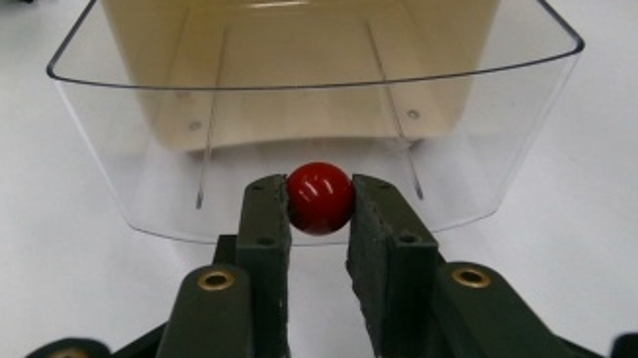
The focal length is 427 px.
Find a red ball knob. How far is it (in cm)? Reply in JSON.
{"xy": [319, 198], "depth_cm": 9.6}
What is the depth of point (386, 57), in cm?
23.7
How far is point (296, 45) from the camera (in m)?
0.251
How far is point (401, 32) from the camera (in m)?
0.254
